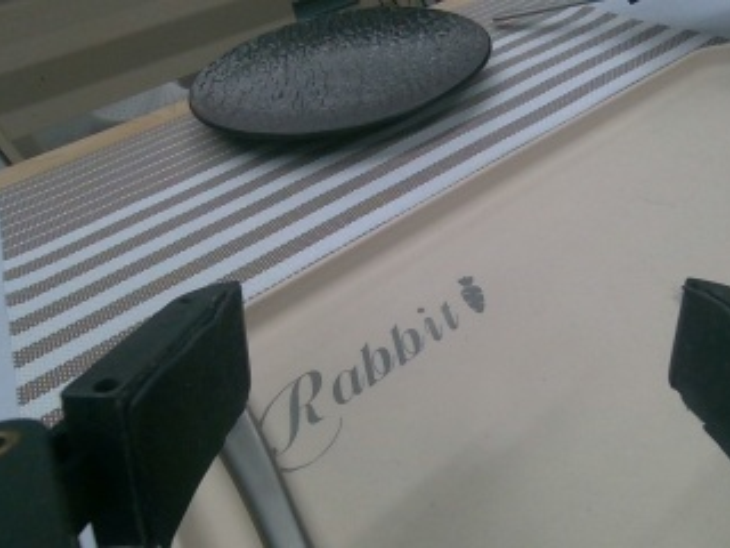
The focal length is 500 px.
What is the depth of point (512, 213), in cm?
22.8
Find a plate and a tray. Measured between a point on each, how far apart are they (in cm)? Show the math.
Plate: pixel (343, 71), depth ~ 35.8 cm
Tray: pixel (521, 439), depth ~ 15.1 cm
Offset across the image ~ 21.3 cm
Depth offset = 35.8 - 15.1 = 20.7 cm
Distance = sqrt(offset across the image**2 + depth offset**2) = sqrt(21.3**2 + 20.7**2) = 29.7 cm
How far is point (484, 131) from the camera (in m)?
0.288
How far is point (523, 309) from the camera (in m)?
0.187
